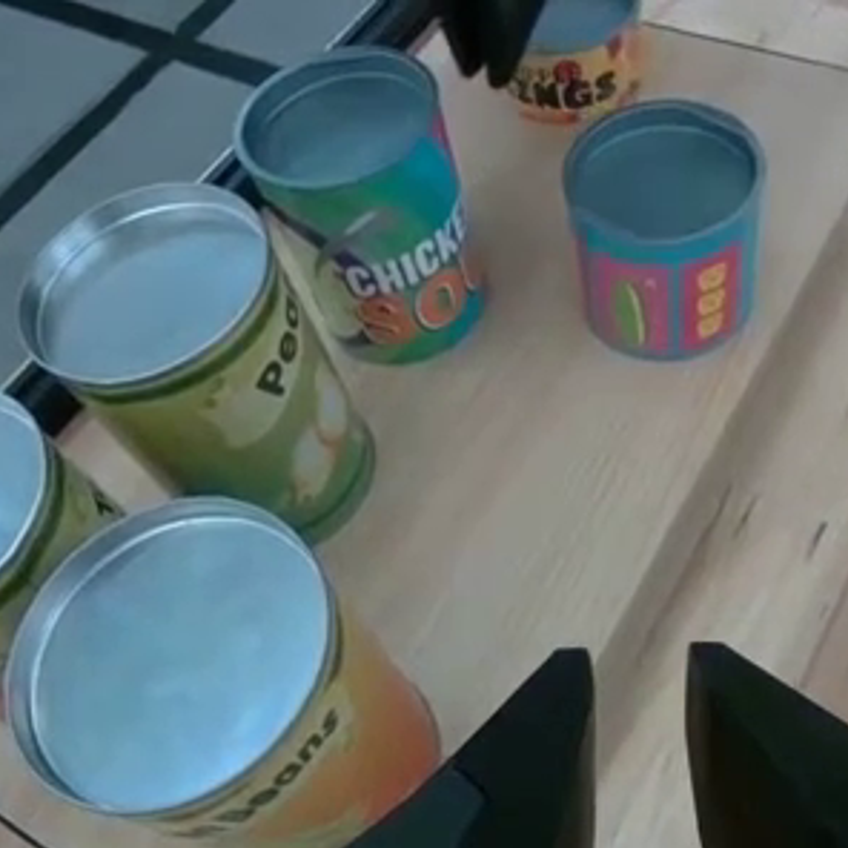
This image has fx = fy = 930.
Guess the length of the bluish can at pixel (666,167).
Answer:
0.084 meters
